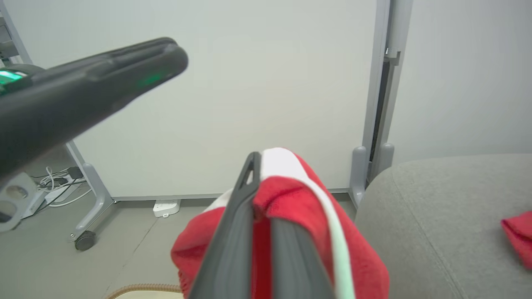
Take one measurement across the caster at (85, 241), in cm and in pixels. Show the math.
Actual span ≈ 7.4 cm
Endpoints: (77, 249), (94, 233)
Apparent span = √((94 - 77)² + (249 - 233)²) = 23 px
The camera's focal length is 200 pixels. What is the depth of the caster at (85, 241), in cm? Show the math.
Distance = focal length · actual span / apparent span = 200 · 7.4 / 23 = 64.3 cm
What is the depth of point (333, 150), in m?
0.635
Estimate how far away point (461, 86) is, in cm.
51.6
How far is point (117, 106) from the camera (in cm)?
10.4
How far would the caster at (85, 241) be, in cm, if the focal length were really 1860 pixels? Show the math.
Distance = focal length · actual span / apparent span = 1860 · 7.4 / 23 = 598.4 cm
